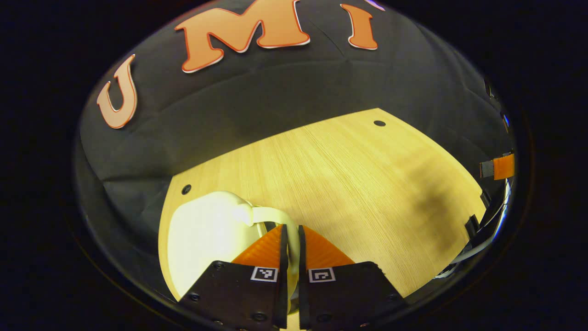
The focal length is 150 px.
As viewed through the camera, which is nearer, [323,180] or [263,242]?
[263,242]

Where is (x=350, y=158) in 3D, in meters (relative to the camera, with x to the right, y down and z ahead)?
(0.150, -0.030, 0.367)

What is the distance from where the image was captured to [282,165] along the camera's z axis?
17.16 inches

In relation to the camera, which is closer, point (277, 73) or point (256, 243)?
point (256, 243)

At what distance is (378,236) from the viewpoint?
216 mm

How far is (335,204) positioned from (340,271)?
0.808 ft

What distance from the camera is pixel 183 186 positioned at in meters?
0.516

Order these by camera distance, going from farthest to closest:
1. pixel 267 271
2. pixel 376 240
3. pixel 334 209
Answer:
pixel 334 209 > pixel 376 240 > pixel 267 271

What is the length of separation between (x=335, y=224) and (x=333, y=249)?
192 millimetres

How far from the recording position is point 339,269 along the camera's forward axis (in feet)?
0.208

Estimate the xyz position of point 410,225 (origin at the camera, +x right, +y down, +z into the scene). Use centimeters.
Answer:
(23.1, 12.8, 20.0)

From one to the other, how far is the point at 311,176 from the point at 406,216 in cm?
25.6

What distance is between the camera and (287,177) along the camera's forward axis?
399 mm

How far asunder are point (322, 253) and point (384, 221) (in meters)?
0.217

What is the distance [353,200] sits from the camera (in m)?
0.289

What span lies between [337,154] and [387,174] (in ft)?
0.487

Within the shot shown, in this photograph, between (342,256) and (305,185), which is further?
(305,185)

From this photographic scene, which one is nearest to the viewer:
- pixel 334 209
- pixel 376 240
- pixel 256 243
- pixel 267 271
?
pixel 267 271

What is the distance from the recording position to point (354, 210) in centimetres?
27.4

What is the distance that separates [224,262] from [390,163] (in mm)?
386

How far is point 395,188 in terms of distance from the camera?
267mm

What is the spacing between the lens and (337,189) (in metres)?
0.322

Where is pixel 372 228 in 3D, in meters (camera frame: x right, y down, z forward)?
(0.153, 0.130, 0.232)
